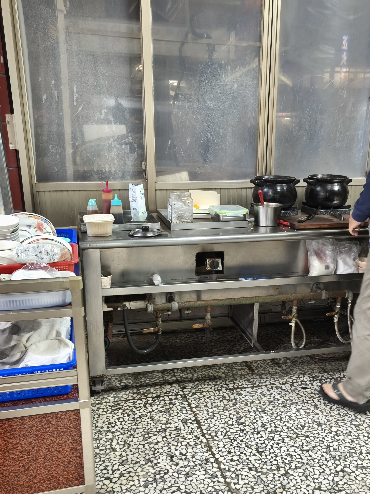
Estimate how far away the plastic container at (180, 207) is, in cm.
261.5
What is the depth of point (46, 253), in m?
1.64
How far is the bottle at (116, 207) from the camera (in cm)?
259.6
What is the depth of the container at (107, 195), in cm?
266.8
